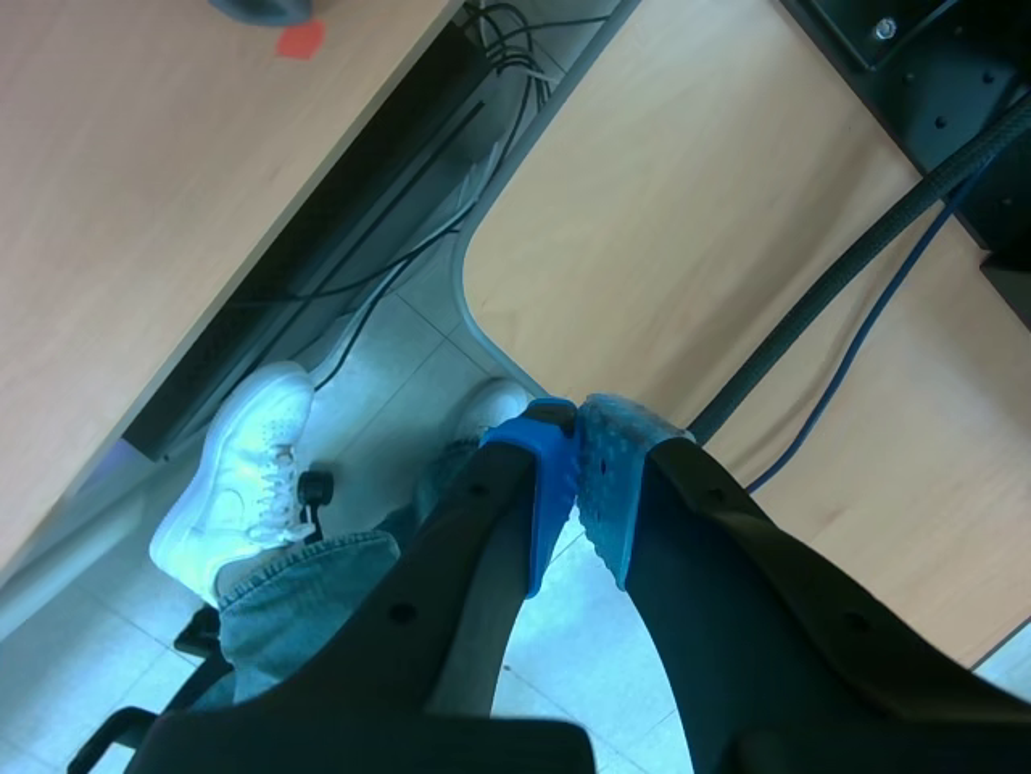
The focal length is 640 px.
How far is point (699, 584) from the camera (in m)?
0.09
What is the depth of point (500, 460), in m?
0.10
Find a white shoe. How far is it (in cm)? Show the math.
Pixel: (237, 511)
Edge pixels: (200, 596), (310, 382)
Apparent size = √((310 − 200)² + (596 − 382)²) = 241 px
Real size ≈ 25.3 cm
Depth = focal length × real size / apparent size = 640 × 25.3 / 241 = 67.2 cm
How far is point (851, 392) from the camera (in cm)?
39.5
